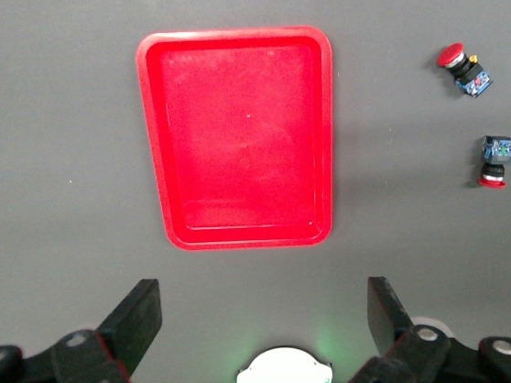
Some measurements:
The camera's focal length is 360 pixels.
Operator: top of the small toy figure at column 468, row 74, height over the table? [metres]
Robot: 0.030
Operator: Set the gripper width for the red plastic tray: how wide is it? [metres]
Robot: 0.267
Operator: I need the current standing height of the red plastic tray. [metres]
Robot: 0.024
